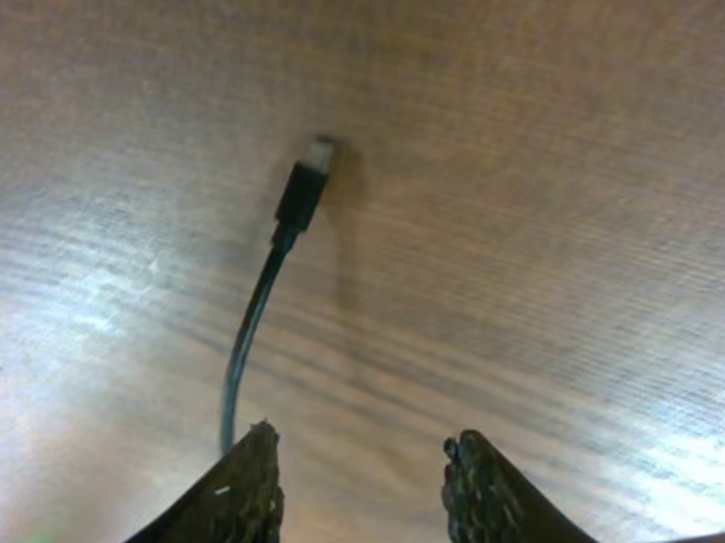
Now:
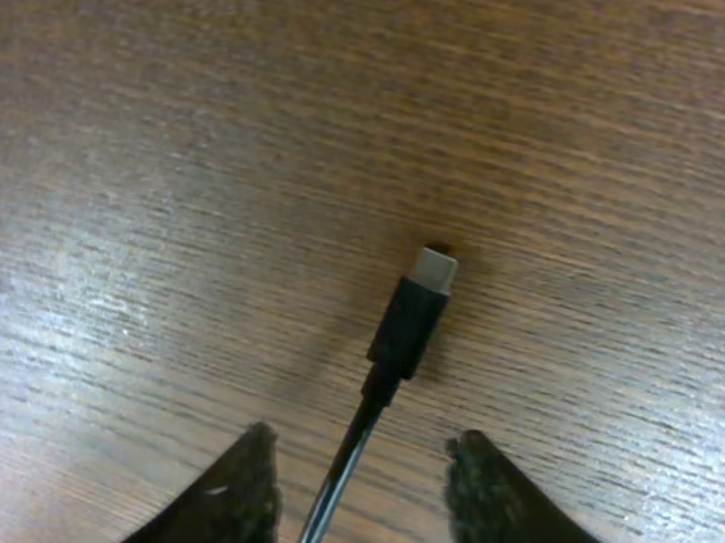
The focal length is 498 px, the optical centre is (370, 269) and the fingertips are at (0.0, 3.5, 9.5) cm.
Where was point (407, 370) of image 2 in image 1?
[301, 228]
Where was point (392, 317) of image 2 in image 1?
[288, 193]
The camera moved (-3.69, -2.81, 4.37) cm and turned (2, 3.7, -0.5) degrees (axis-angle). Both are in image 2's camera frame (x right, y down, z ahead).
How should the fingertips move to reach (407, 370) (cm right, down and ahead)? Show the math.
Same point in image 1: (301, 228)
Lens distortion: small
With the camera's turn undone = (301, 228) rotated by (-2, -3.7, 0.5) degrees = (268, 244)
Shift in x = 268 − 407 = -139 px
Pixels from centre = 268 − 370 = -102 px
Depth = (focal length × move right − pixels from centre × move ahead) / shift = (498 × (-3.69) − (-102) × 4.37) / (-139) = (-1837.62 − (-445.74)) / (-139) = -1391.88 / (-139) = 10.0 cm
Right of the camera = (x − centre x) × depth / focal length = (407 − 370) × 10.0 / 498 = 0.7 cm
Down from the camera = (y − centre y) × depth / focal length = (370 − 269) × 10.0 / 498 = 2.0 cm
Offset = (right, down, depth) − fingertips = (0.7, 2.0, 10.0) − (0.0, 3.5, 9.5) = (0.7, -1.5, 0.5) cm
Between the fingers? maybe
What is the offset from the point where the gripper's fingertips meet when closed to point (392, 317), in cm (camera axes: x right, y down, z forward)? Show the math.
Same point in image 1: (288, 193)
Lens distortion: small
With the camera's turn undone = (288, 193) rotated by (-2, -3.7, 0.5) degrees = (256, 209)
Shift in x = 256 − 392 = -136 px
Pixels from centre = 256 − 370 = -114 px
Depth = (focal length × move right − pixels from centre × move ahead) / shift = (498 × (-3.69) − (-114) × 4.37) / (-136) = (-1837.62 − (-498.18)) / (-136) = -1339.44 / (-136) = 9.8 cm
Right of the camera = (x − centre x) × depth / focal length = (392 − 370) × 9.8 / 498 = 0.4 cm
Down from the camera = (y − centre y) × depth / focal length = (317 − 269) × 9.8 / 498 = 0.9 cm
Offset = (right, down, depth) − fingertips = (0.4, 0.9, 9.8) − (0.0, 3.5, 9.5) = (0.4, -2.6, 0.3) cm
Between the fingers? no
